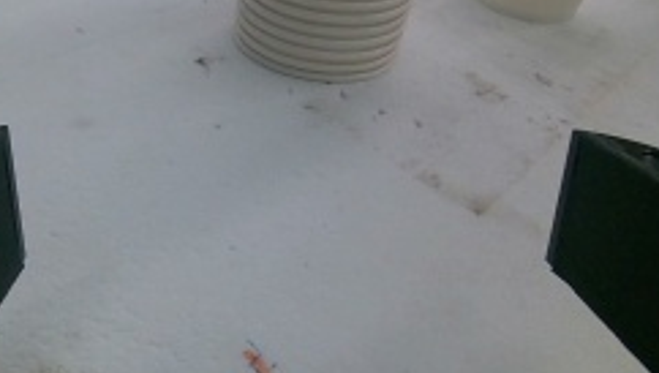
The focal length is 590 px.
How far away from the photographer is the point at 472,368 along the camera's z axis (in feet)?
0.484

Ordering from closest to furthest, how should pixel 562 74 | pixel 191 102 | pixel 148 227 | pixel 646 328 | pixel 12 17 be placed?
pixel 646 328 < pixel 148 227 < pixel 191 102 < pixel 12 17 < pixel 562 74

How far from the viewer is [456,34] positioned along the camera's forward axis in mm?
296

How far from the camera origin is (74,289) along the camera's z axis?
13.8cm

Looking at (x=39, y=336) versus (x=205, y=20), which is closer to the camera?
(x=39, y=336)

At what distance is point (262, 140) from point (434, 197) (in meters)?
0.058

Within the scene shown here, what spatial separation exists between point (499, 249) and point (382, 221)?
1.33 inches

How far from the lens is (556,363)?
6.06 inches

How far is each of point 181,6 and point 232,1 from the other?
27mm

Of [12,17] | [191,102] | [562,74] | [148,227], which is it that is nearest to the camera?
[148,227]

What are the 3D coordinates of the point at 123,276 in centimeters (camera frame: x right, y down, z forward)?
(-5.2, 2.3, 14.5)

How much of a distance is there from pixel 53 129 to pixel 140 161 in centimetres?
3.4

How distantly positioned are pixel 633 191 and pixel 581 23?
26.9cm

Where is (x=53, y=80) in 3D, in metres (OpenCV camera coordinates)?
(-0.103, -0.039, 0.204)

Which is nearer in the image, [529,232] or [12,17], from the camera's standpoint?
[529,232]

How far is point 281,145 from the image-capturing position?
20.0 cm

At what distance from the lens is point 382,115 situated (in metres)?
0.225

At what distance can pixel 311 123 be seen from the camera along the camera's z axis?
0.213 m

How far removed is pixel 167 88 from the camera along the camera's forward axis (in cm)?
21.4

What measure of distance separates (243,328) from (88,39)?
6.06 inches

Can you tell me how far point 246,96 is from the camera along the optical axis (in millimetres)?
219

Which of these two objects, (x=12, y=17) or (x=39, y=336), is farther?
(x=12, y=17)

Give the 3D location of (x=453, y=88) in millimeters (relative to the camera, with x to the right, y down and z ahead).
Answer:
(50, -41, 252)
